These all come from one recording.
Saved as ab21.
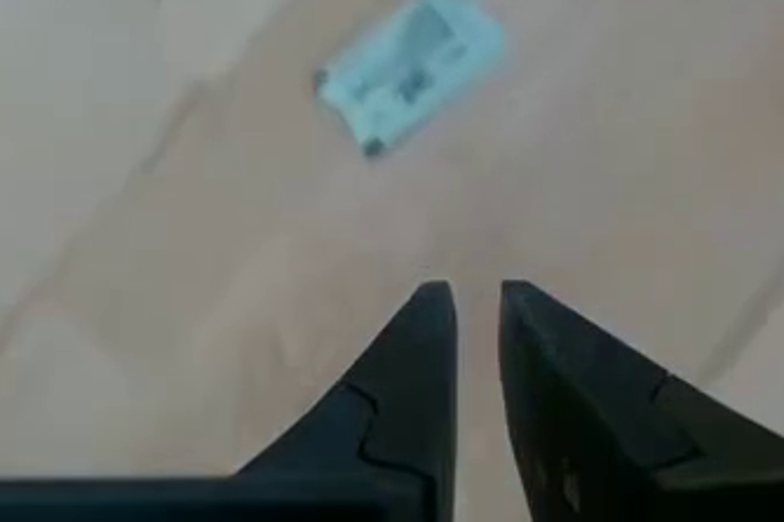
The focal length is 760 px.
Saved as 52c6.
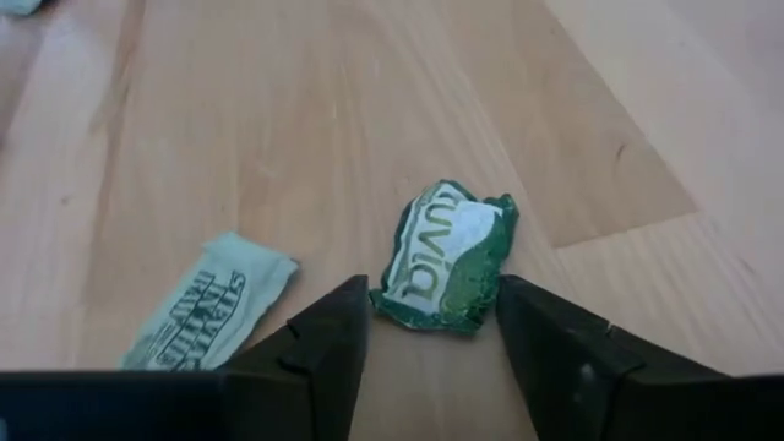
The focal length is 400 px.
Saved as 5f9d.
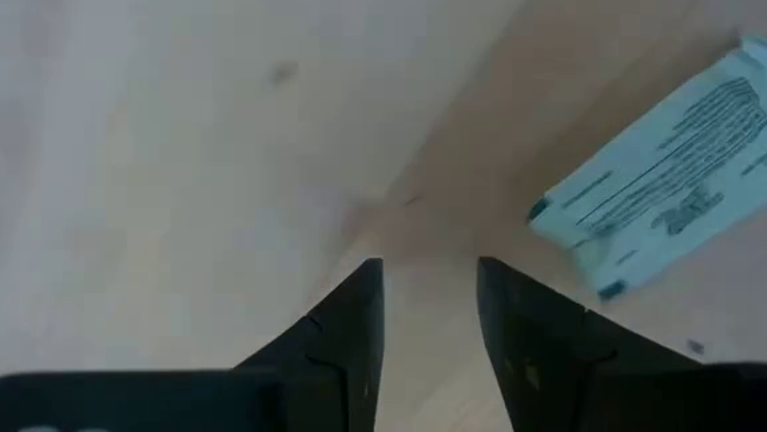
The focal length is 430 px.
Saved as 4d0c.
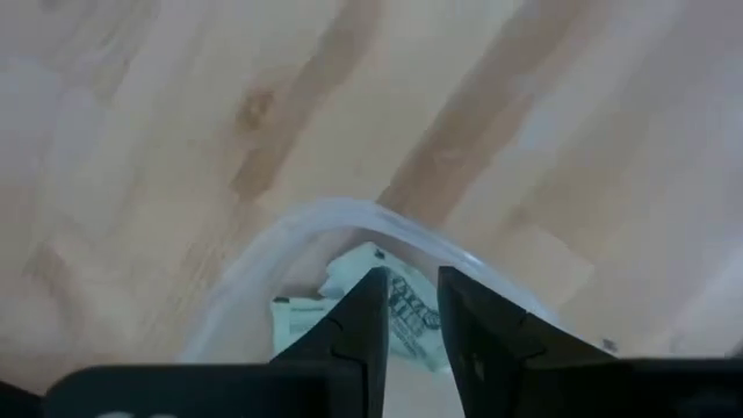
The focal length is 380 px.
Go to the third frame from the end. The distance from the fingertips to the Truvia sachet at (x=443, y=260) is 0.9 cm.
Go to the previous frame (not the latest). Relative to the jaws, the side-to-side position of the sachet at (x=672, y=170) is 5.0 cm right.
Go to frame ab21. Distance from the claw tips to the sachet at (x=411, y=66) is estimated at 15.4 cm.
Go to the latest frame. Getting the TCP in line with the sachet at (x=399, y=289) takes 0.1 cm left and 2.0 cm down.
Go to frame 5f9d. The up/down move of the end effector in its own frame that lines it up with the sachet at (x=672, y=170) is 3.0 cm up.
